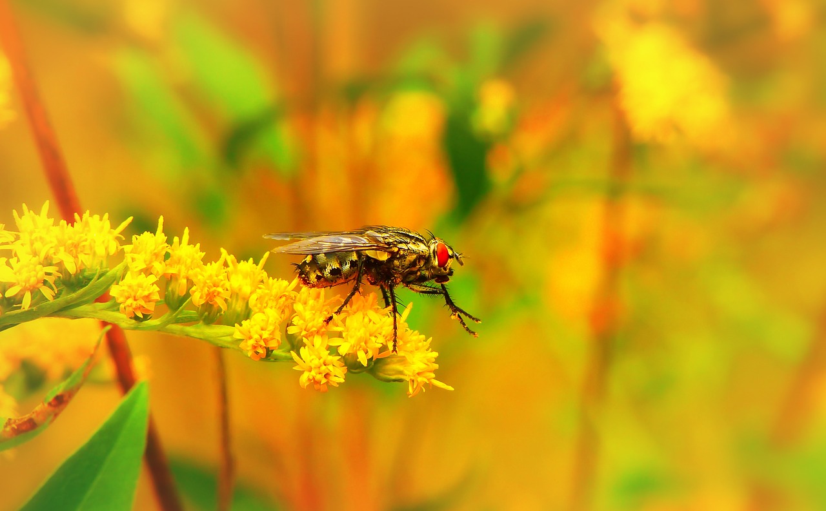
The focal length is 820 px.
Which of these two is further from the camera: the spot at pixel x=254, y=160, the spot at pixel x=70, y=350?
The spot at pixel x=254, y=160.
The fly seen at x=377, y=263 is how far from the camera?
Around 53 mm.
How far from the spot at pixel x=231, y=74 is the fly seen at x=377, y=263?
Around 34 mm.
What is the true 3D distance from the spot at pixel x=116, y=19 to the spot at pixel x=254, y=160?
Around 17 mm.
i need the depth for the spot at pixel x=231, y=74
Around 78 mm.
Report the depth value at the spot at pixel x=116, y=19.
Around 72 mm.
